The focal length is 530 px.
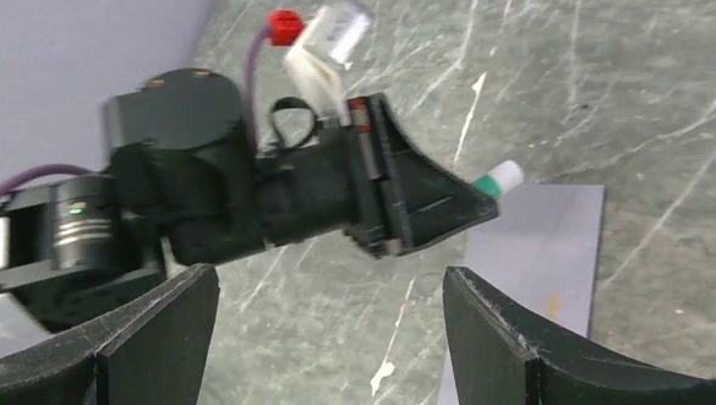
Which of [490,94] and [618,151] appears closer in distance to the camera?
[618,151]

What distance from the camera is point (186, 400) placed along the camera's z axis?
120 mm

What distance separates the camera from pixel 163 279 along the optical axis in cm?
28.2

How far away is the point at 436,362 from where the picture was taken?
0.460 metres

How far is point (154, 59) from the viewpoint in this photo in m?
0.818

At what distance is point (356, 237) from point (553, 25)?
0.312 metres

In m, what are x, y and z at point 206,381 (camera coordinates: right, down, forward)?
(-0.173, 0.203, 0.597)

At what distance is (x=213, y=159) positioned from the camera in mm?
246

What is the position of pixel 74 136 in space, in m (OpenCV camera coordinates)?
(-0.403, -0.094, 0.746)

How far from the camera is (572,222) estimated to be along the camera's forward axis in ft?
1.429

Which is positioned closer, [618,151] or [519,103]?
[618,151]

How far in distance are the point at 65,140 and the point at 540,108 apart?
2.065 ft

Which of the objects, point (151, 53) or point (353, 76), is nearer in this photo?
point (353, 76)

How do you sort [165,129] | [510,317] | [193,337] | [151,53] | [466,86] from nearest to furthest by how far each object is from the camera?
[510,317], [193,337], [165,129], [466,86], [151,53]

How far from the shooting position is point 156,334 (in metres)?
0.102

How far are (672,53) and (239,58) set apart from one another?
55.0 centimetres

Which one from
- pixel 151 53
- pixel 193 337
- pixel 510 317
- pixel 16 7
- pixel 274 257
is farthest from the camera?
pixel 151 53

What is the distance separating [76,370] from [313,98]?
0.261 metres

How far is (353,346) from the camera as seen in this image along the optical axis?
1.668ft

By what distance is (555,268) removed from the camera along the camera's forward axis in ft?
1.411

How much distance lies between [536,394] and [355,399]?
442 mm

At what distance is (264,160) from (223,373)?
0.359m

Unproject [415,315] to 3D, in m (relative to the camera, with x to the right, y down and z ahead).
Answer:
(0.052, 0.103, 0.486)
